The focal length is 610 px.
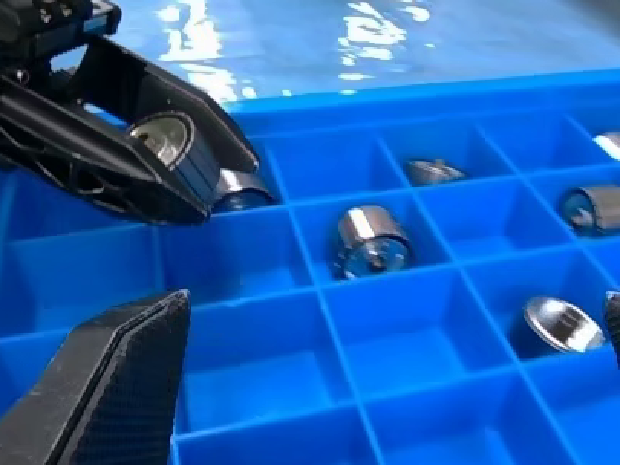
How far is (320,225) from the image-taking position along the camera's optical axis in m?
0.25

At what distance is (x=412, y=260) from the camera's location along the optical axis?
24.3 cm

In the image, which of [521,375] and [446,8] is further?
[446,8]

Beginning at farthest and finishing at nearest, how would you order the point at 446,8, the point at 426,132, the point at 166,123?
the point at 446,8 → the point at 426,132 → the point at 166,123

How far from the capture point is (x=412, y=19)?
20.73 inches

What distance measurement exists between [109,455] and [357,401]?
120 millimetres

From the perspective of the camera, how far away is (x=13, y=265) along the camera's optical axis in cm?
22.1

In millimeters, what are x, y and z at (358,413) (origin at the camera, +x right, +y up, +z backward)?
(14, -54, -177)

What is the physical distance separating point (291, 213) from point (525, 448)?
12.2cm

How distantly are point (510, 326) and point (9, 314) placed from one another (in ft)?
0.59

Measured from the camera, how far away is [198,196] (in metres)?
0.20

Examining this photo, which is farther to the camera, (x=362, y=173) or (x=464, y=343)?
(x=362, y=173)

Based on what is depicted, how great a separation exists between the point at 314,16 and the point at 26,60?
1.192 ft

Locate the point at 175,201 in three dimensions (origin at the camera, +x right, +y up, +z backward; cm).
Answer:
(-4.2, 0.9, -18.9)

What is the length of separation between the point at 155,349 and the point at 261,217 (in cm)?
15.9

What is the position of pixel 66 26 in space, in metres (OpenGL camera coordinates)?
(-0.083, 0.070, -0.212)

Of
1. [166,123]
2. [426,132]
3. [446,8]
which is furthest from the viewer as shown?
[446,8]

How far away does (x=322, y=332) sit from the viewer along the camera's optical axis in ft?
0.70

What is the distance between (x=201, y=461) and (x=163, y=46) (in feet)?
1.20

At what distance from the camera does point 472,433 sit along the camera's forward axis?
0.655 ft

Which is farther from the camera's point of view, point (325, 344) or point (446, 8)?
point (446, 8)

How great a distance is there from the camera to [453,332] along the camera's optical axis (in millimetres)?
227

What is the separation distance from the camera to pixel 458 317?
0.737ft
